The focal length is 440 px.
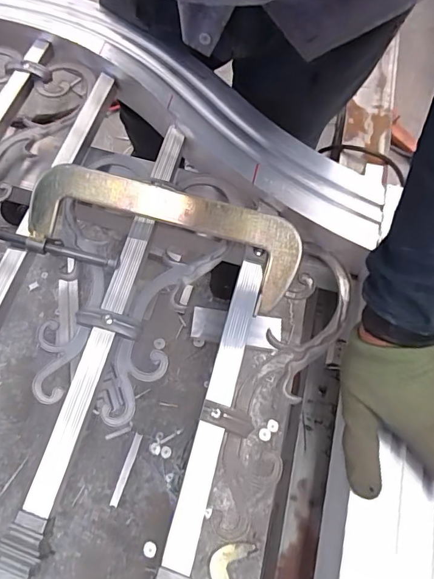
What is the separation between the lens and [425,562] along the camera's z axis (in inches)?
15.82

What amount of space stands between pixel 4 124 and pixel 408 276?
21.67 inches

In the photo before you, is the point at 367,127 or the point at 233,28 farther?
the point at 367,127

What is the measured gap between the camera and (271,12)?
0.464 m

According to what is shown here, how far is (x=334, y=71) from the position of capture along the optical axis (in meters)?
0.550

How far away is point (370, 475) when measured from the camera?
40.4cm

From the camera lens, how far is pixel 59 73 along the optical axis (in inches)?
24.26

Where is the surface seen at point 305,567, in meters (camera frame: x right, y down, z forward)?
(0.091, 0.300, 0.523)

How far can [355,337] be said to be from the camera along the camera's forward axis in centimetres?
43.2

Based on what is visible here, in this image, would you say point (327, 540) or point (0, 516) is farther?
point (0, 516)

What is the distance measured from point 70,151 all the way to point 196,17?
0.229m

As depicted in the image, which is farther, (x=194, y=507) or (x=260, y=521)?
(x=260, y=521)

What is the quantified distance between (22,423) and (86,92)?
2.448ft

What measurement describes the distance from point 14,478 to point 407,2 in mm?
1056

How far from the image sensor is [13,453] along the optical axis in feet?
3.135

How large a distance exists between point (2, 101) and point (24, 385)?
680mm

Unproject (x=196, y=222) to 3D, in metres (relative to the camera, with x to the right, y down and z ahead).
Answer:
(-0.026, -0.080, 0.504)

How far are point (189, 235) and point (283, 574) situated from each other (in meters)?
0.821

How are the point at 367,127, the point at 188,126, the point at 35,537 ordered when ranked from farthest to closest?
the point at 367,127 → the point at 188,126 → the point at 35,537

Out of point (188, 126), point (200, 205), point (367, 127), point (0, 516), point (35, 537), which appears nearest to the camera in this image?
point (35, 537)

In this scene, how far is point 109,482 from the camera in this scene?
0.959 metres

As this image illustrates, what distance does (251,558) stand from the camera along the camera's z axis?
941mm

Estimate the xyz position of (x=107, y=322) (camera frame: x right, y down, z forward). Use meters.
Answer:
(-0.121, 0.034, 0.467)
